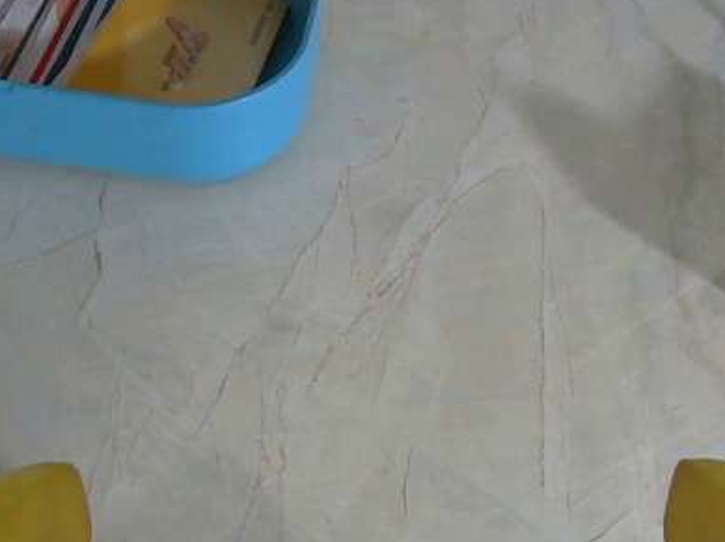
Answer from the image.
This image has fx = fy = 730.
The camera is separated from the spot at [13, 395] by 211 mm.
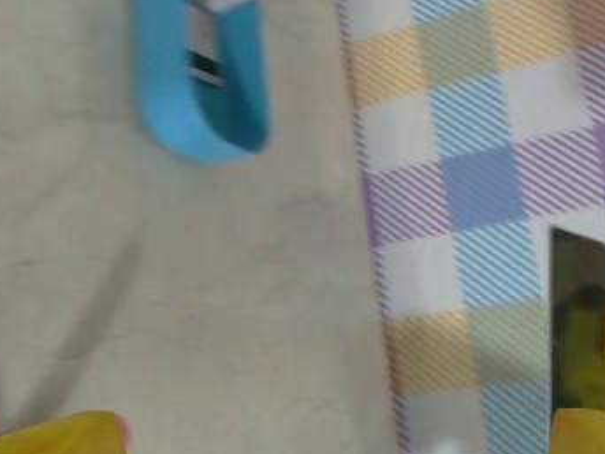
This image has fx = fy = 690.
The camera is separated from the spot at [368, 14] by 876 mm.
